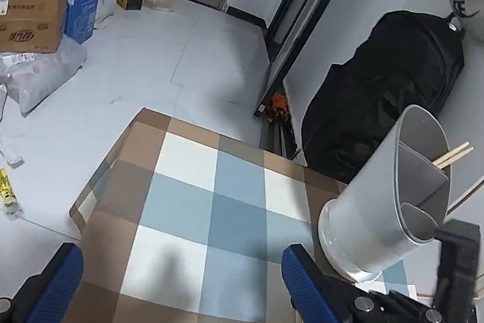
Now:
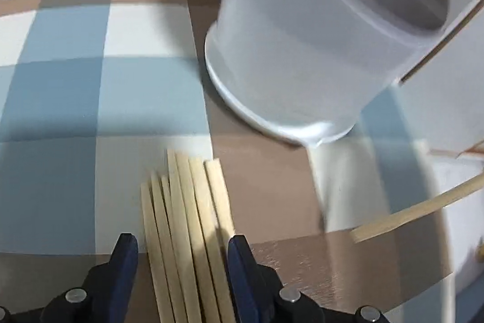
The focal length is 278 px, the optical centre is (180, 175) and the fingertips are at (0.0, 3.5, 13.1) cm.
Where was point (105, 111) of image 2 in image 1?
[270, 246]
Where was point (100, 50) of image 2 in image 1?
[264, 204]
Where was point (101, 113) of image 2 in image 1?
[268, 247]
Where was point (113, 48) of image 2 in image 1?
[270, 205]
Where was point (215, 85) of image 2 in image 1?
[323, 245]
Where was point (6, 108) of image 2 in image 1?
[211, 224]
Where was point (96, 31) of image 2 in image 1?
[259, 188]
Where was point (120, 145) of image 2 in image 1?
[278, 268]
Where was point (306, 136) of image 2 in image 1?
[359, 279]
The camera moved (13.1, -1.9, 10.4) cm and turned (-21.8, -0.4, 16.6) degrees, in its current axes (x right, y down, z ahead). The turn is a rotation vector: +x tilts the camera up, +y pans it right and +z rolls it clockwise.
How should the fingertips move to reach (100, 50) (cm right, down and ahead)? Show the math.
Same point in image 1: (264, 204)
Lens distortion: too large to triangulate
Depth: about 16.3 cm
Right of the camera: about -5.3 cm
Down from the camera: about -8.2 cm
From the fingertips = (right, down, depth) - fingertips = (-5.3, -8.2, 16.3) - (0.0, 3.5, 13.1) = (-5.3, -11.7, 3.2) cm
Would closing now pinch that exact spot? no
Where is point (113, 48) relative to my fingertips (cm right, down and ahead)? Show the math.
Same point in image 1: (270, 205)
Lens distortion: too large to triangulate
Depth: about 16.5 cm
Right of the camera: about -4.4 cm
Down from the camera: about -8.3 cm
From the fingertips = (right, down, depth) - fingertips = (-4.4, -8.3, 16.5) - (0.0, 3.5, 13.1) = (-4.4, -11.8, 3.4) cm
Would closing now pinch that exact spot? no
